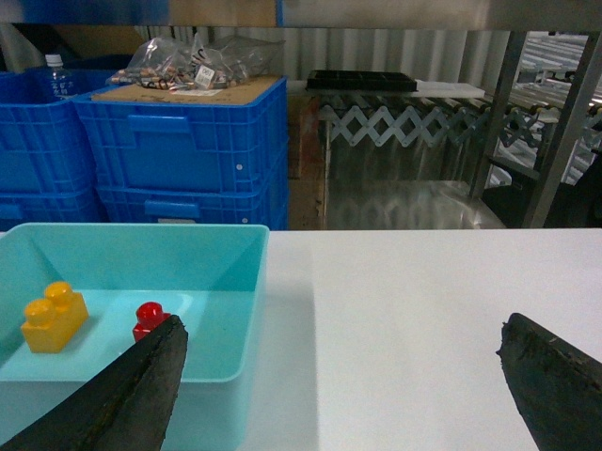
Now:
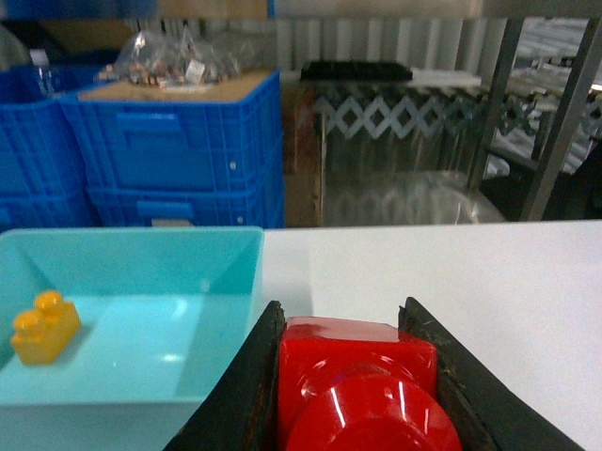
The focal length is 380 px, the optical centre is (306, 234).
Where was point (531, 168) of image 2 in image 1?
[533, 179]
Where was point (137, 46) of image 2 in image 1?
[149, 51]
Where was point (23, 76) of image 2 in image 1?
[37, 78]
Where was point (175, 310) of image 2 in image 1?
[180, 305]
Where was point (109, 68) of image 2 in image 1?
[121, 71]
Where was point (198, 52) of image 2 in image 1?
[208, 58]
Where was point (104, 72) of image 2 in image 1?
[117, 76]
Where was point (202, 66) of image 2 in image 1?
[212, 71]
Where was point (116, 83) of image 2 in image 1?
[128, 85]
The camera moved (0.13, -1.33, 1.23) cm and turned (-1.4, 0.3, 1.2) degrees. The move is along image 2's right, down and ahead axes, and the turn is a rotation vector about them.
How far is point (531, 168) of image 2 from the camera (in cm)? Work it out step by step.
Match in image 1: (533, 179)
Lens distortion: small
Without the rotation = (533, 179) rotated by (1.4, -0.3, -1.2) degrees = (530, 165)
Disparity in y = 165 − 168 = -3 px, too small to triangulate
Depth by eye ≈ 115.2 cm
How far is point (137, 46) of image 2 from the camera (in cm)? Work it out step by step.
Match in image 1: (149, 51)
Lens distortion: small
Without the rotation = (149, 51) rotated by (1.4, -0.3, -1.2) degrees = (141, 42)
Disparity in x = 141 − 137 = 4 px, too small to triangulate
Depth by eye ≈ 77.3 cm
